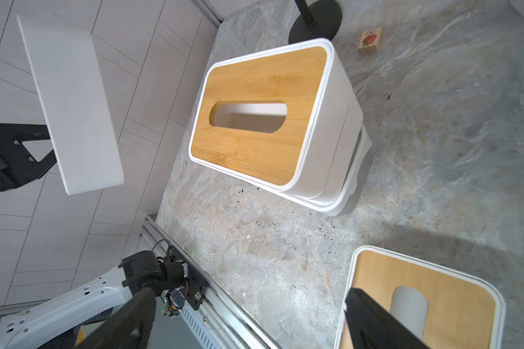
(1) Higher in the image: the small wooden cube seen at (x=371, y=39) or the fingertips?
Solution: The small wooden cube seen at (x=371, y=39)
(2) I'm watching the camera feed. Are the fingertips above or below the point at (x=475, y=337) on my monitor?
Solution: Above
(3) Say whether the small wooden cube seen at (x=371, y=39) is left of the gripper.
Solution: Nope
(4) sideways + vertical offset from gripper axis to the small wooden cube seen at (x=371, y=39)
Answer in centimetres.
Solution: 20.7 to the right, then 14.8 up
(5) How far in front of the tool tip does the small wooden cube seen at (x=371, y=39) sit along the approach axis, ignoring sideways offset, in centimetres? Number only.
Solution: 35.1
